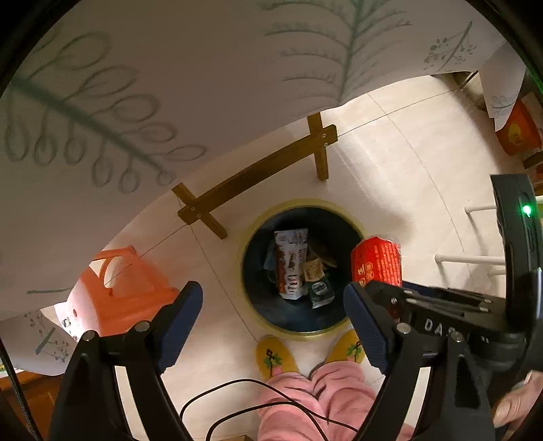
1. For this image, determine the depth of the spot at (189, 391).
54.3 cm
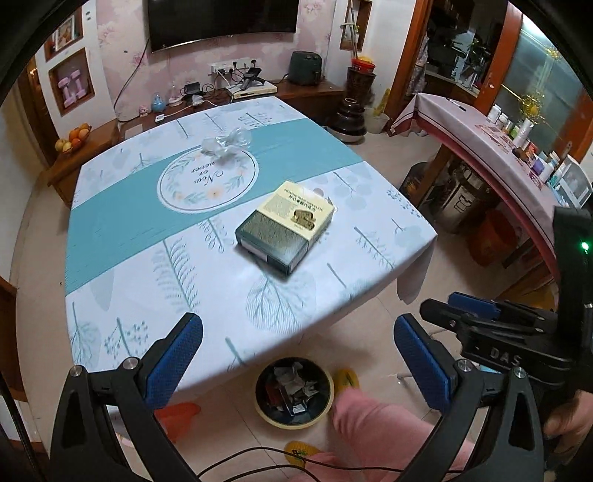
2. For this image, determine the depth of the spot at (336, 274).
31.1 cm
